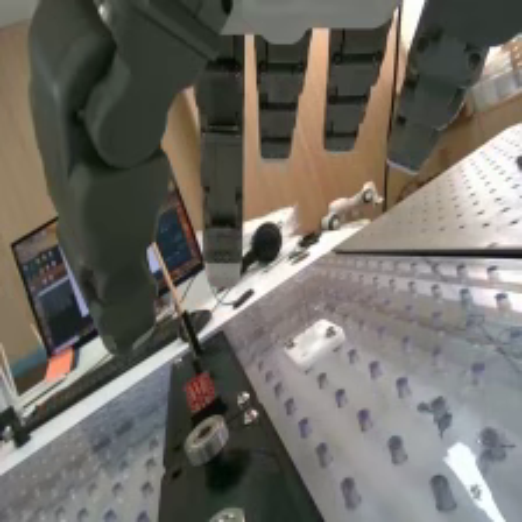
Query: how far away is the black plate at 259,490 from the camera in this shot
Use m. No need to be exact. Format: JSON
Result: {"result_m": 0.14}
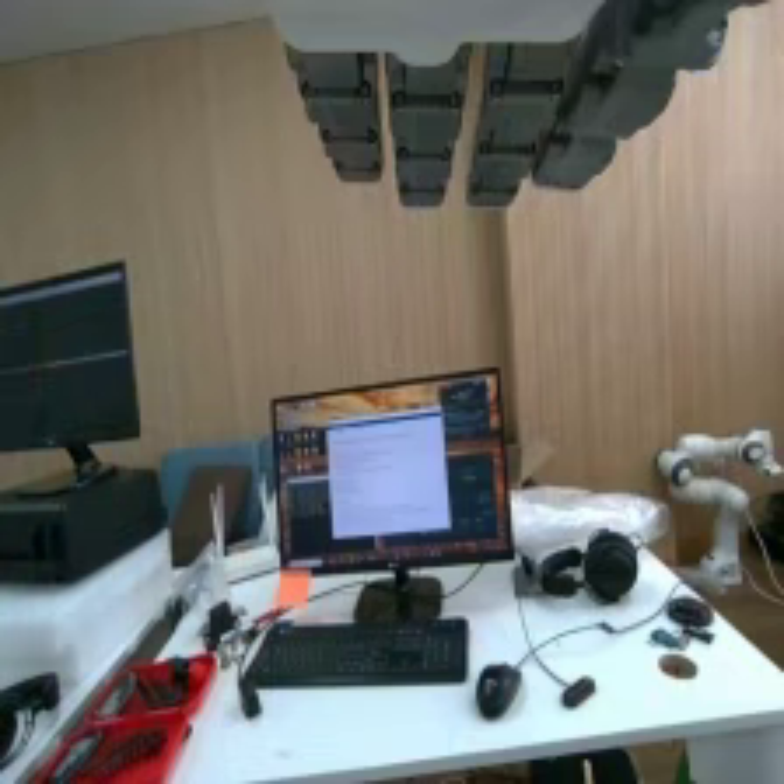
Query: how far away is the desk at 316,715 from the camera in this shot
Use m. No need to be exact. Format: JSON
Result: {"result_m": 0.83}
